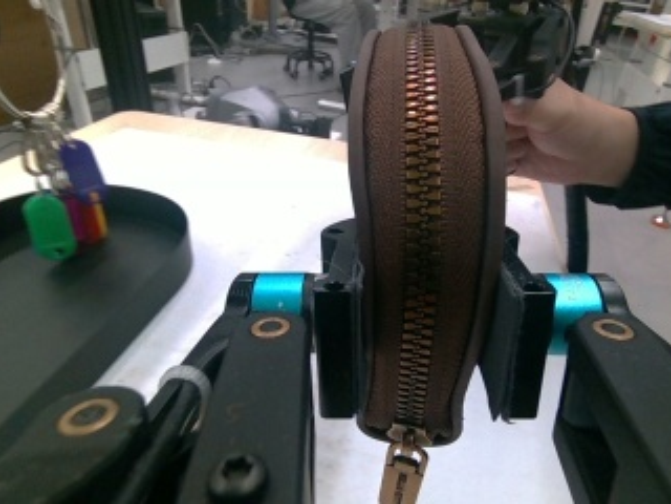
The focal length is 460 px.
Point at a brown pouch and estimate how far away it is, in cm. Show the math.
Location: (426, 122)
Edge pixels: (359, 235), (502, 235)
Size in pixels = 502 - 359 = 143 px
Physical size ≈ 2.5 cm
Distance from the camera = focal length · physical size / size in pixels = 460 · 2.5 / 143 = 8.0 cm
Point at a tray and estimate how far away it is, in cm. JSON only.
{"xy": [36, 320], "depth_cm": 27.9}
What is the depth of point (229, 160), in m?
0.50
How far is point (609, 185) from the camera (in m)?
0.34
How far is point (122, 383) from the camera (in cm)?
24.7
